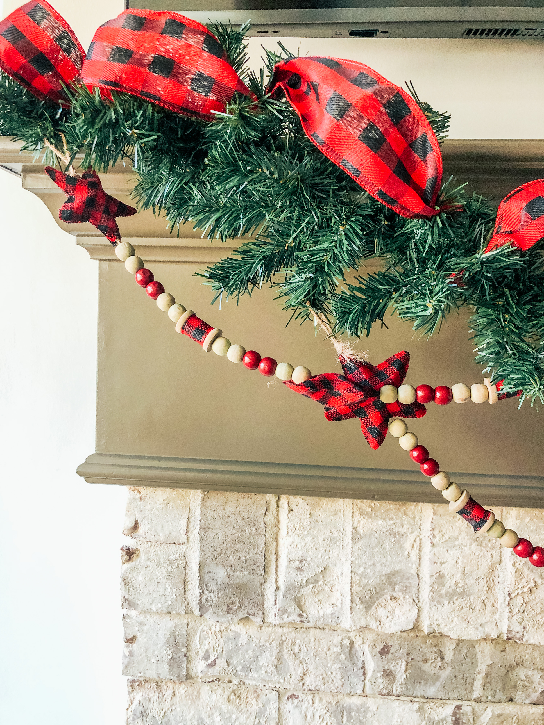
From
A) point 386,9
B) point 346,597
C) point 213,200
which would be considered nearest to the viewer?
point 213,200

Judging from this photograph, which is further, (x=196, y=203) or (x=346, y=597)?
(x=346, y=597)

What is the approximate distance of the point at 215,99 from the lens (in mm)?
364

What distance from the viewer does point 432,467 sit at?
0.44 meters

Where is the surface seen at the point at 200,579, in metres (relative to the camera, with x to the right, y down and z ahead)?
(-0.11, 0.34, 0.75)

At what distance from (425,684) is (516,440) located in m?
0.40

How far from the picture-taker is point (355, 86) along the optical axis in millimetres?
345

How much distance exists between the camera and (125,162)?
0.60 m

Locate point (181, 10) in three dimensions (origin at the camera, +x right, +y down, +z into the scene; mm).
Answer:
(-116, -450, 613)

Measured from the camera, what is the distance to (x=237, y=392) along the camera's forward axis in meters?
0.71

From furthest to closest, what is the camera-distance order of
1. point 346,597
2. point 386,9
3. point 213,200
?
point 346,597 → point 386,9 → point 213,200

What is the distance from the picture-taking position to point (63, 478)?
32.5 inches

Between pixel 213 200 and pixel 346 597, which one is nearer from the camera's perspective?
pixel 213 200

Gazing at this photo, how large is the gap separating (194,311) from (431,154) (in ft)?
0.95

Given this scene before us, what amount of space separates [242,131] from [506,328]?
0.84 ft

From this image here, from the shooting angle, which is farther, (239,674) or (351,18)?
(239,674)

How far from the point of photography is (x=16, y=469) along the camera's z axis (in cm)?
83

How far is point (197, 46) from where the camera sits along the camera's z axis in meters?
0.36

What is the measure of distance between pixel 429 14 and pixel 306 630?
2.87 feet

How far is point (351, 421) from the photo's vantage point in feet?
2.24

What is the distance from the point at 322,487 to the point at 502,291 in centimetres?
39

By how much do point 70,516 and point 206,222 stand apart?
0.64 metres

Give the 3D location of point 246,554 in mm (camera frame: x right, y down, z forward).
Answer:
(-39, 295, 739)
